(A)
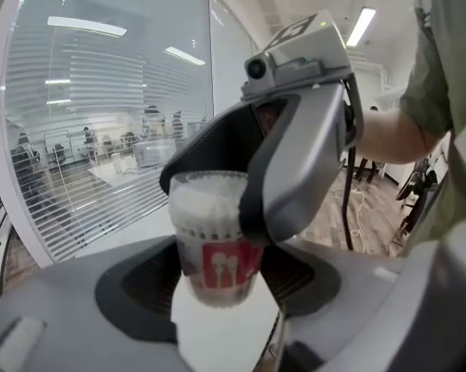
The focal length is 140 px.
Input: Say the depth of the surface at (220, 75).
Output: About 902 mm
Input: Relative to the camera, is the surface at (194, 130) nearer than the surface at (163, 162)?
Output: No
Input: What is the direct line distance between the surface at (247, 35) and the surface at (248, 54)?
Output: About 285 mm
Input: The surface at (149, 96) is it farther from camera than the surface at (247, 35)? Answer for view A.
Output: No
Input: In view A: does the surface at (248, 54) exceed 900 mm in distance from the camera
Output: Yes
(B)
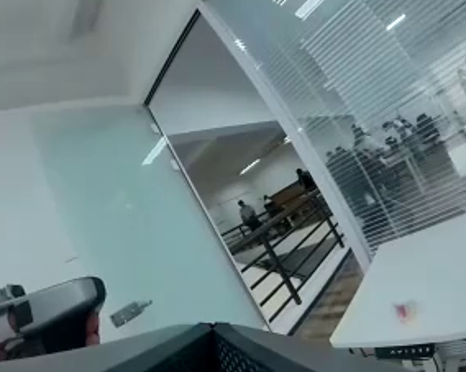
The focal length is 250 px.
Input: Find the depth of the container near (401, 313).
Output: About 460 mm
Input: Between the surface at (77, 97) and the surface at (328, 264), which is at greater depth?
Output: The surface at (328, 264)
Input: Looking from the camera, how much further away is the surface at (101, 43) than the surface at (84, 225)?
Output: About 787 mm
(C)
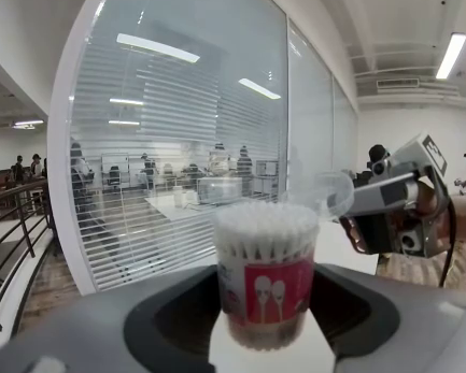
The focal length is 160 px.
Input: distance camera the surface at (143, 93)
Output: About 476 mm
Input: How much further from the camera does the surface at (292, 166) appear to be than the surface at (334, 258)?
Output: About 476 mm
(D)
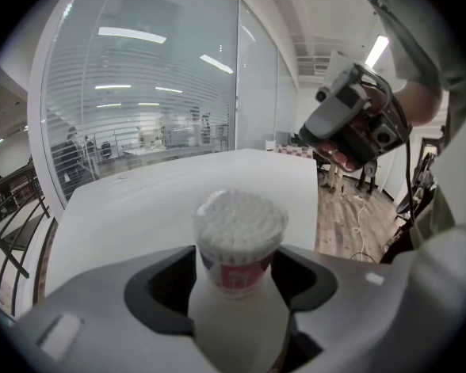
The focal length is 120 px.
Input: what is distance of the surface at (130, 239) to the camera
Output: About 118 mm
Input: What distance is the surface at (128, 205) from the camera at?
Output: About 184 mm
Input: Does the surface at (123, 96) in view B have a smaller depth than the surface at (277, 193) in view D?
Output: No
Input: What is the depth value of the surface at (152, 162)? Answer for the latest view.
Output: About 478 mm
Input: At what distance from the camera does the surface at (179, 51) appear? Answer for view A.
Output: About 526 mm
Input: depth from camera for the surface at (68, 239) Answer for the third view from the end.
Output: About 1127 mm
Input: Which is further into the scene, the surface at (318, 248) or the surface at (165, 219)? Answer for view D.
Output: The surface at (318, 248)
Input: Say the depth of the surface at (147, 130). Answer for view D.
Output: About 427 mm
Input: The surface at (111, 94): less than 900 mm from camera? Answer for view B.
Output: No
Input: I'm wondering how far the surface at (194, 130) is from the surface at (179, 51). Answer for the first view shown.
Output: About 464 mm
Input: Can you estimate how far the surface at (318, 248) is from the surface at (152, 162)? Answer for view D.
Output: About 1426 mm
